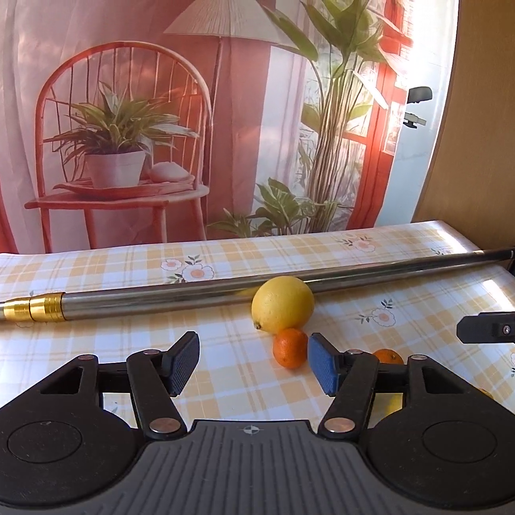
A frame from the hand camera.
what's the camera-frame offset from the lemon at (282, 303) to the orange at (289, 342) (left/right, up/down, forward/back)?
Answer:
Right 4 mm; down 32 mm; back 18 mm.
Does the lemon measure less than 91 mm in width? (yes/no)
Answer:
Yes.
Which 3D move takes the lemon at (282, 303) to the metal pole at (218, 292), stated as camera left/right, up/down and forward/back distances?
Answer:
Left 61 mm; up 6 mm; forward 39 mm.
